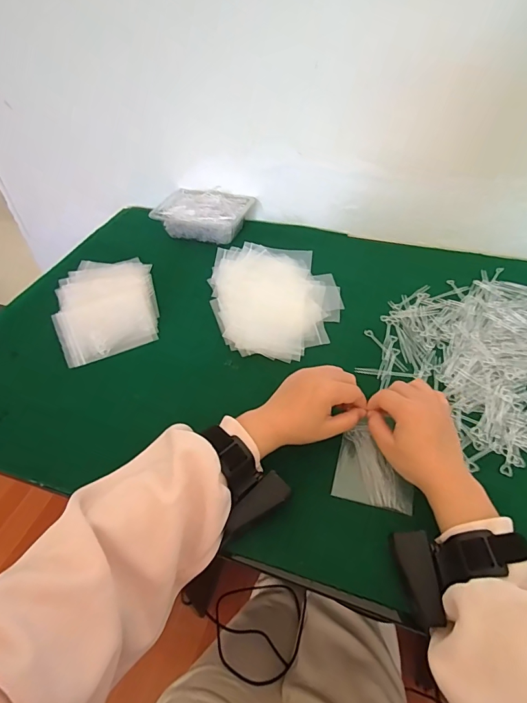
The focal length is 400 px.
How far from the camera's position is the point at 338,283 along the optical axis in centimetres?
66.4

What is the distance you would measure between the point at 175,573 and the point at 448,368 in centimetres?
39.9

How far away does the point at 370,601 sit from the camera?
0.359 metres

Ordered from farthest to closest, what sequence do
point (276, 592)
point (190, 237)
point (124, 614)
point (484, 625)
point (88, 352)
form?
point (190, 237), point (276, 592), point (88, 352), point (124, 614), point (484, 625)

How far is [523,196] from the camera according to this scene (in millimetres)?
693

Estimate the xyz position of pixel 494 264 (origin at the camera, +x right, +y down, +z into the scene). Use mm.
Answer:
(398, -150, 697)

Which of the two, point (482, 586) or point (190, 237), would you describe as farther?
point (190, 237)

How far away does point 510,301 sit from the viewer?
1.994 ft

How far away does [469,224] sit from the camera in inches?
29.24

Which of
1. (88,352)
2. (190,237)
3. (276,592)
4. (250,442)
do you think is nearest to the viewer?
(250,442)

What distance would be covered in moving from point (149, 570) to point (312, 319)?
39.0 cm

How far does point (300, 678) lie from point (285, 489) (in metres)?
0.317

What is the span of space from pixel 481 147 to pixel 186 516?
2.517ft

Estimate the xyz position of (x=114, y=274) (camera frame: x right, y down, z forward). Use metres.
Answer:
(-0.239, -0.124, 0.648)

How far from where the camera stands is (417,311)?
0.609 metres

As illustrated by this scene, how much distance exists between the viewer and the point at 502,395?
48.9 cm

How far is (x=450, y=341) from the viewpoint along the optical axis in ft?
1.833

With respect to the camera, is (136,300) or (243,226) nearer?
(136,300)

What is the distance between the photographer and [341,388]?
16.77 inches

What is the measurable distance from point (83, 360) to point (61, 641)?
366 millimetres

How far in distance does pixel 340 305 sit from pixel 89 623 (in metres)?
0.498

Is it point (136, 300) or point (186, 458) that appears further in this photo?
point (136, 300)

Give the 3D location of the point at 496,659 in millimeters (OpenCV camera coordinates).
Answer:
(159, 209, 276)
